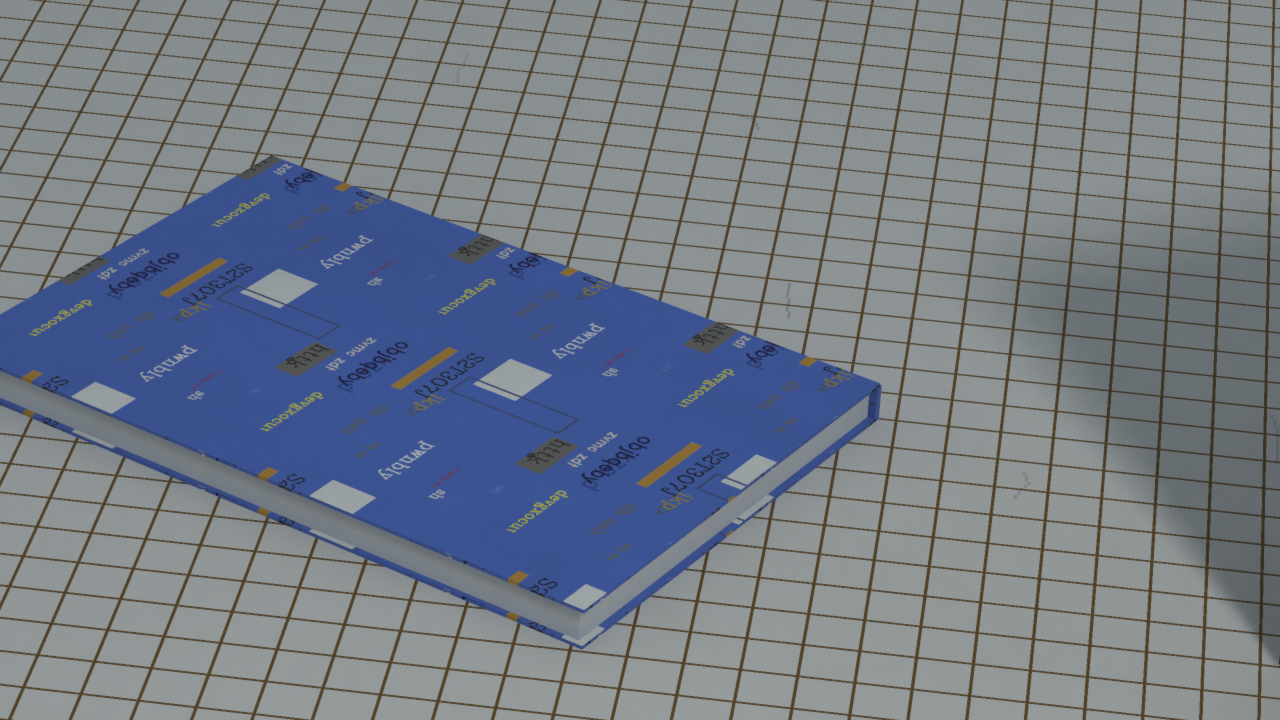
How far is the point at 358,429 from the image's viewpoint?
1.13 metres

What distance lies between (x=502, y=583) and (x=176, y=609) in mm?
77

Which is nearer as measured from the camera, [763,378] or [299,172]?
[763,378]

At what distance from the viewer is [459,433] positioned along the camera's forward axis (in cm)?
112.9

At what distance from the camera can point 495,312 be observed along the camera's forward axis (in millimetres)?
1182

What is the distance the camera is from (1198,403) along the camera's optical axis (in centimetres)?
118.2

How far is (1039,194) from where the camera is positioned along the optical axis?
1277mm

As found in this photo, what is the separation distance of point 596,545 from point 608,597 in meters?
0.02

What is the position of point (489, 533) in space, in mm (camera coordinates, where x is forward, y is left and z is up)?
(1090, 36, -41)

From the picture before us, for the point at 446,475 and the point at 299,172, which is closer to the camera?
the point at 446,475

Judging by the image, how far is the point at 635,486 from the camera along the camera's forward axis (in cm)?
111.2

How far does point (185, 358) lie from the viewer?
3.786 ft

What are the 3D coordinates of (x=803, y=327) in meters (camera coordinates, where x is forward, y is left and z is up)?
(1.206, -0.043, 0.009)

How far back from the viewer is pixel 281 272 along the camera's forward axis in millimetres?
1195

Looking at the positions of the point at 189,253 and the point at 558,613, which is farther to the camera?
the point at 189,253

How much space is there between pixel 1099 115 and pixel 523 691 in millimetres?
344

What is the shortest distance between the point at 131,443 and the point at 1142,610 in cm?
25.2

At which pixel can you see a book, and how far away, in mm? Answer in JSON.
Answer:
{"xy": [426, 395], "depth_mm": 1144}
